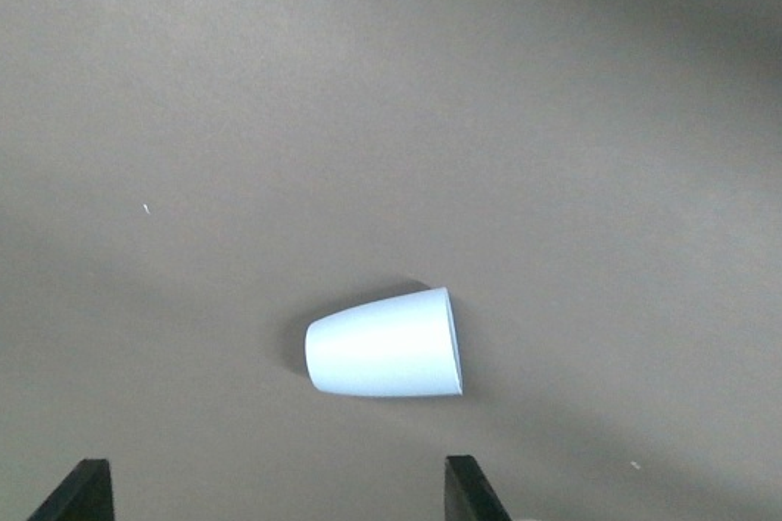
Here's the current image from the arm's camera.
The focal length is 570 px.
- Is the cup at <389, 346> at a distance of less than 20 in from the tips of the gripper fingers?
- yes
